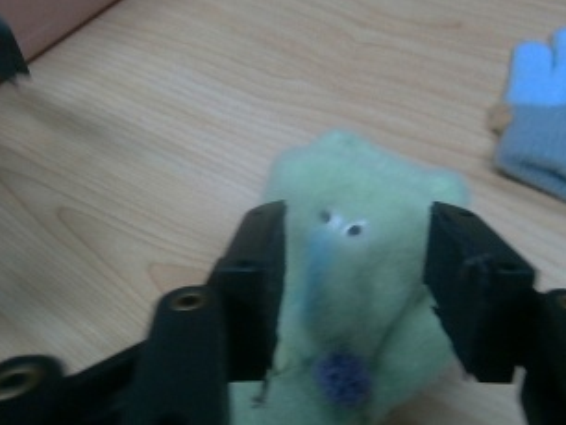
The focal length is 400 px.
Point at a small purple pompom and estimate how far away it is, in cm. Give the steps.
Position in the image: (341, 372)
Endpoints: (331, 353), (356, 404)
Span in pixels = √((356 - 331)² + (404 - 353)²) = 57 px
True span ≈ 1.3 cm
Depth = focal length × true span / span in pixels = 400 × 1.3 / 57 = 9.1 cm
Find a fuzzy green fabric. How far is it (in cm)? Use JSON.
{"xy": [363, 348], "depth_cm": 9.6}
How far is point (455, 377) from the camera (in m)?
0.144
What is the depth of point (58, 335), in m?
0.158
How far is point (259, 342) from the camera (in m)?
0.073
